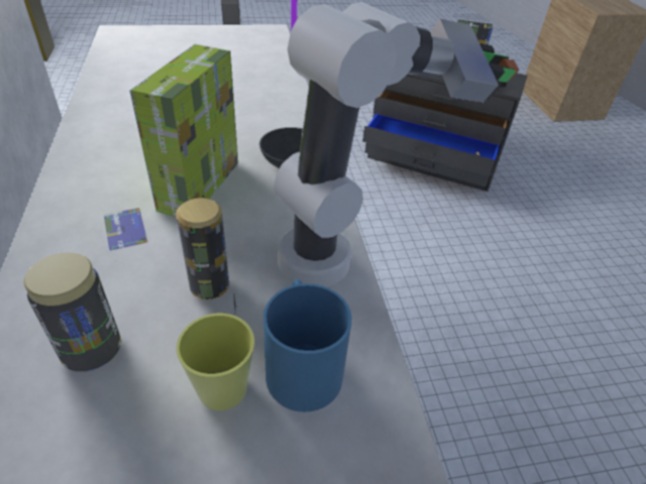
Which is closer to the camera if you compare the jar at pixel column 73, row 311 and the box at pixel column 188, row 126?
jar
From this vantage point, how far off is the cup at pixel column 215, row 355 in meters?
0.56
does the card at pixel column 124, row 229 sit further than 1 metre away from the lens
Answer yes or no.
no
